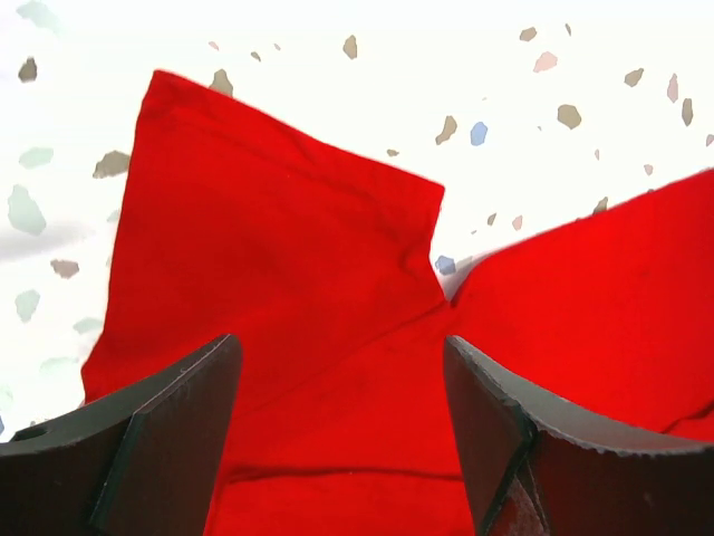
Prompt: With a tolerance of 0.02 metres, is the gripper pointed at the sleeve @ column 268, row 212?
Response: nope

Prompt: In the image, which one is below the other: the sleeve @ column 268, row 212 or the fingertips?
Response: the fingertips

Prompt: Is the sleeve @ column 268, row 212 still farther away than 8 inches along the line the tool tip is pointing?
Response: nope

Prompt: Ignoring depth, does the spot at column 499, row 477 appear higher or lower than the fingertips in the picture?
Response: lower

